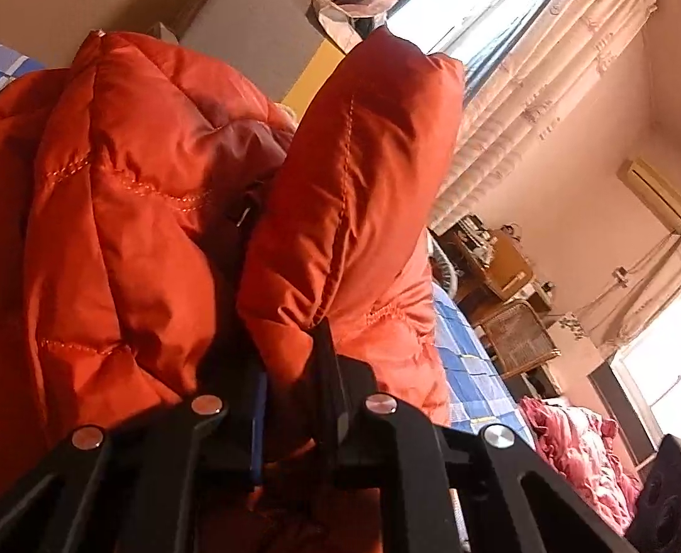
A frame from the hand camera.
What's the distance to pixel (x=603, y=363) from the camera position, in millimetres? 2418 millimetres
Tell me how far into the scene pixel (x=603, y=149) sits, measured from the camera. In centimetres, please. 250.4 centimetres
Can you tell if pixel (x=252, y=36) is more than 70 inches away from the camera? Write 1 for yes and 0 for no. 0
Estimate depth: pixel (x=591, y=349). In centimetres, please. 252.9 centimetres
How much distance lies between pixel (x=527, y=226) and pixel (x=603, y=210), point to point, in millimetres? 877 millimetres
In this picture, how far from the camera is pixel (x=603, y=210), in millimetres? 2786 millimetres
